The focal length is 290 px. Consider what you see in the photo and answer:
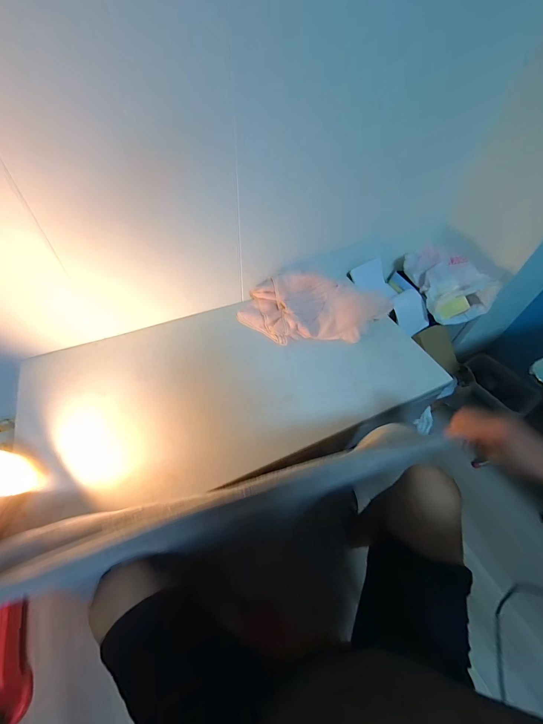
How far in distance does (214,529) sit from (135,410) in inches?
12.54

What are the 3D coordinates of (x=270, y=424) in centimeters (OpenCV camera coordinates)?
(-0.2, 15.2, 70.5)

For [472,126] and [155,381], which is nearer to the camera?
[155,381]

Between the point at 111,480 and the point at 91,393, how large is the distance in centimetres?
23.6

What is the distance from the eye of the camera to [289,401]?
723 mm

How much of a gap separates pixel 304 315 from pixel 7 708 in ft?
3.571

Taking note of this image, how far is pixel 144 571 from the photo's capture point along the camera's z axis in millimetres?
524

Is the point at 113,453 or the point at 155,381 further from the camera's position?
the point at 155,381

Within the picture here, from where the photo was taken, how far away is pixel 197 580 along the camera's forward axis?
22.85 inches

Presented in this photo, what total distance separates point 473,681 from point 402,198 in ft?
3.669

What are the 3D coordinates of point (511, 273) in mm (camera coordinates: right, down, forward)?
(730, -268, 878)

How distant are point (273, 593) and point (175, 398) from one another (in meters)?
0.474

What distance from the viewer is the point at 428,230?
929mm

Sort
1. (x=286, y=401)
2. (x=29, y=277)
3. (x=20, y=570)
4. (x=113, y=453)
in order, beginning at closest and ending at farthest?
(x=20, y=570) → (x=113, y=453) → (x=286, y=401) → (x=29, y=277)

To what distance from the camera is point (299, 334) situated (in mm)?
784

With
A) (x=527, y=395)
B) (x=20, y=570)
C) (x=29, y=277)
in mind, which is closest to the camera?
(x=20, y=570)

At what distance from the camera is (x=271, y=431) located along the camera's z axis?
0.694 metres

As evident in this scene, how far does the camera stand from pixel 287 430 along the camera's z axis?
0.700m

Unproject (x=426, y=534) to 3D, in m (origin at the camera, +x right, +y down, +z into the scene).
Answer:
(0.283, 0.313, 0.526)

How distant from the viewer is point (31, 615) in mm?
719

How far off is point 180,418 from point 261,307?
14.84 inches

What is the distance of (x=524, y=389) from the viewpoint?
1.127 meters

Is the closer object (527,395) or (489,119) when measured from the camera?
(489,119)
